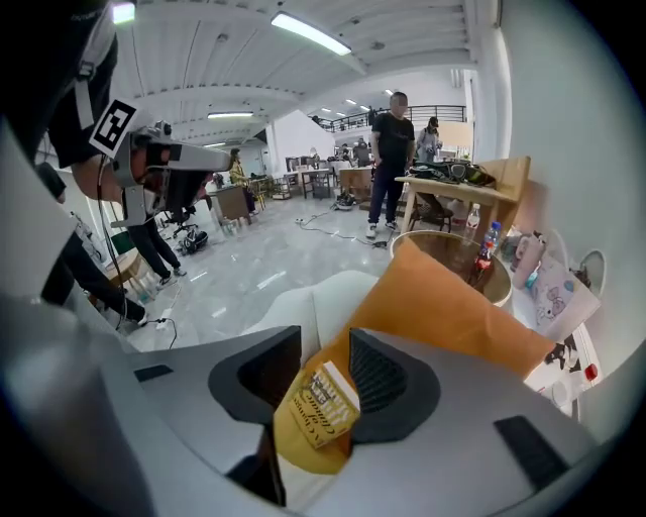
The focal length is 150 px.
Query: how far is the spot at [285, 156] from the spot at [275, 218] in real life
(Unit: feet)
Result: 9.9 ft
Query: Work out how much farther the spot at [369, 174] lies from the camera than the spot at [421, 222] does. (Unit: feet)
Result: 2.8 ft
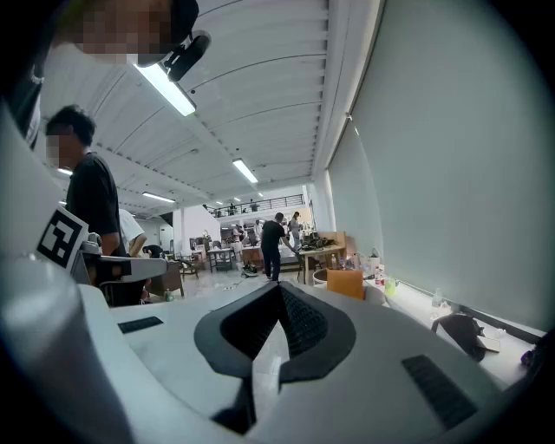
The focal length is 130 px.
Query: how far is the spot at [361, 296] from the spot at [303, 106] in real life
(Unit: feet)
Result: 8.0 ft
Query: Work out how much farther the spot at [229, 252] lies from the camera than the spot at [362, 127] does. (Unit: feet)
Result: 10.0 ft
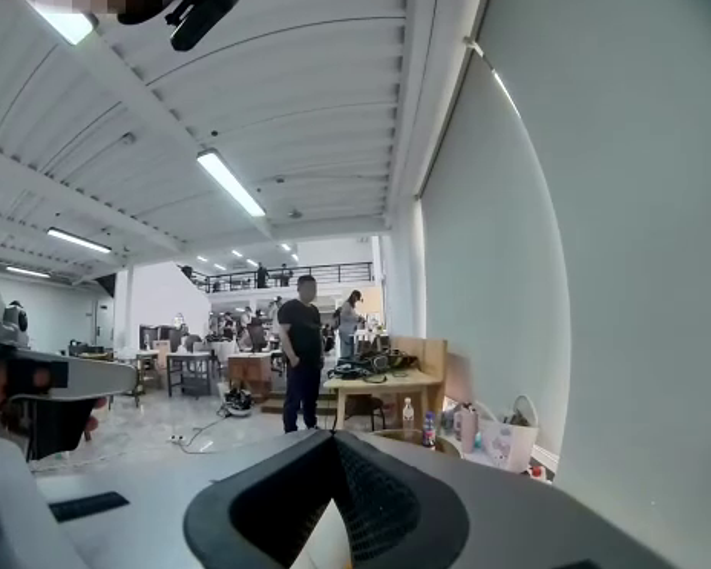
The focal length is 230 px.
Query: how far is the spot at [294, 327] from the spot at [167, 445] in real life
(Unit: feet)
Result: 5.6 ft
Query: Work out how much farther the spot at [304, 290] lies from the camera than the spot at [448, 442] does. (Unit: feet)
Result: 3.5 ft
